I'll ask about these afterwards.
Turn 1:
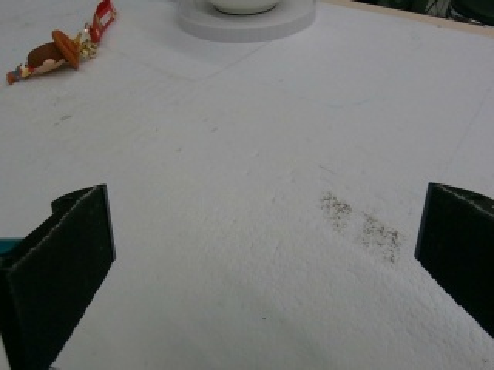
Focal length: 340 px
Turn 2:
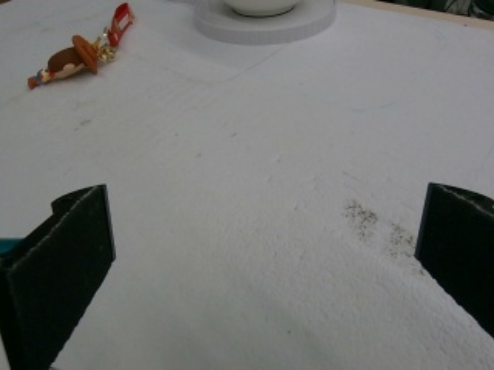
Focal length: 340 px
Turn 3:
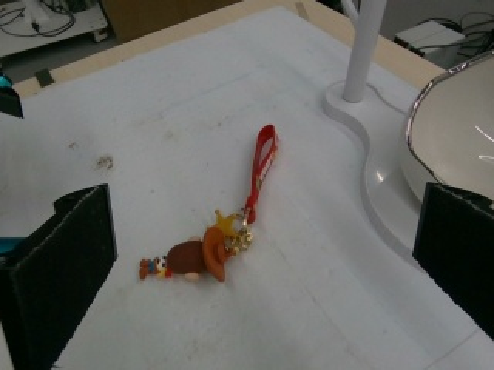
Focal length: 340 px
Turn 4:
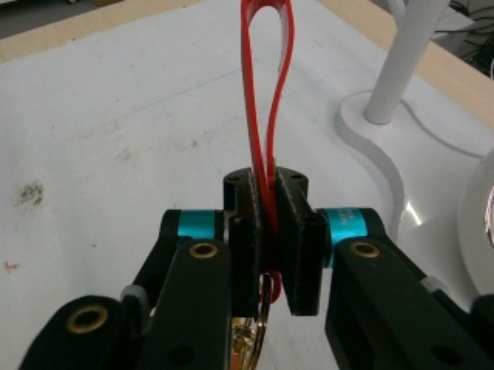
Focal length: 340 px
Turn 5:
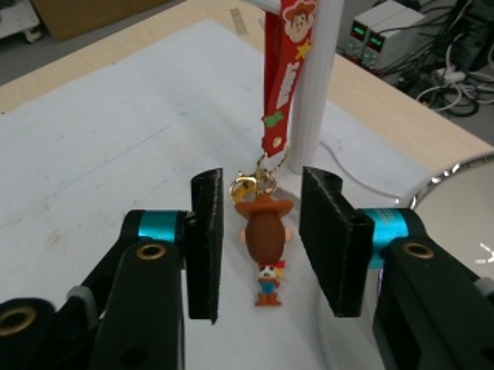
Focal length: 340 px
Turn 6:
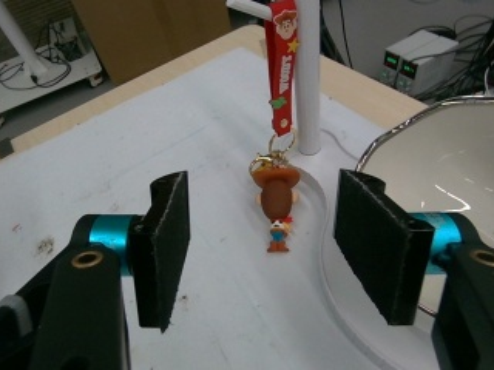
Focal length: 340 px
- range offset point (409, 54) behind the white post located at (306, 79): 100 centimeters
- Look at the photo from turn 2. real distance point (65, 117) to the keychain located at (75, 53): 8 centimeters
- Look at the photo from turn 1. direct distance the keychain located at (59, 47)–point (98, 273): 30 centimeters
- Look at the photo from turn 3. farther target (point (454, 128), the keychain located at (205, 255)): Point (454, 128)
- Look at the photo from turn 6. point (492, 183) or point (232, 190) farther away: Point (232, 190)
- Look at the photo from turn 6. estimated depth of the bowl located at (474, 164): 21 centimeters
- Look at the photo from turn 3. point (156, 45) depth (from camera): 51 centimeters
